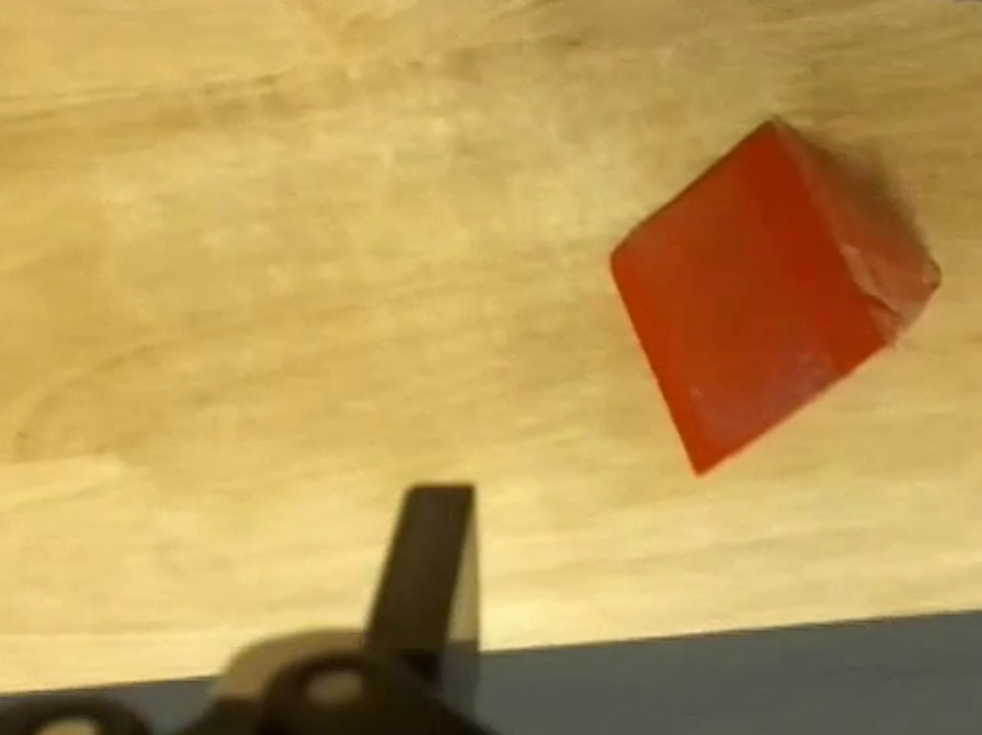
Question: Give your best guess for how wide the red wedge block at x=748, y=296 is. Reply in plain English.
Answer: About 4.9 cm, judging by the image.

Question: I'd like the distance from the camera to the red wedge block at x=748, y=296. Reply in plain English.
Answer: About 23.7 cm.

